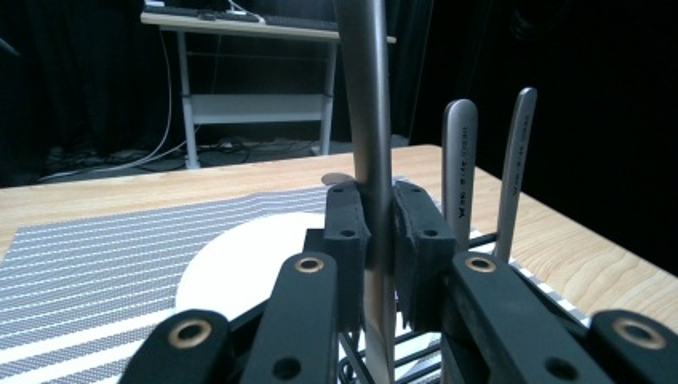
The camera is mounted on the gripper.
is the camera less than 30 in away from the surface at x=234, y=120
no

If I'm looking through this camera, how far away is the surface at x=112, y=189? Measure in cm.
40.4 cm

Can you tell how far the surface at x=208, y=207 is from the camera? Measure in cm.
39.5 cm

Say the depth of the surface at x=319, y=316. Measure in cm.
5.7 cm

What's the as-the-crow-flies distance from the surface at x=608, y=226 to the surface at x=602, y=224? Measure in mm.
18 mm

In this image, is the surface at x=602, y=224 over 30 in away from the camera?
yes

